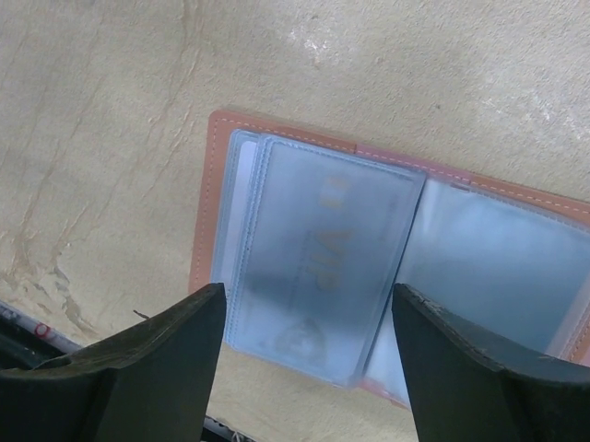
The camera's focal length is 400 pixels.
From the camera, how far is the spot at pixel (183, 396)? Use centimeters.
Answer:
10.0
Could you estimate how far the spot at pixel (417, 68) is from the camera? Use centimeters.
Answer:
13.7
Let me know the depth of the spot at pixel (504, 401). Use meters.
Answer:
0.061
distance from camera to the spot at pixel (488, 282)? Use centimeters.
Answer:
13.5
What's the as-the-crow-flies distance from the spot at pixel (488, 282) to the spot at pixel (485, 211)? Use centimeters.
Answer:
2.5
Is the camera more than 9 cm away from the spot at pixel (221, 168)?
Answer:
yep
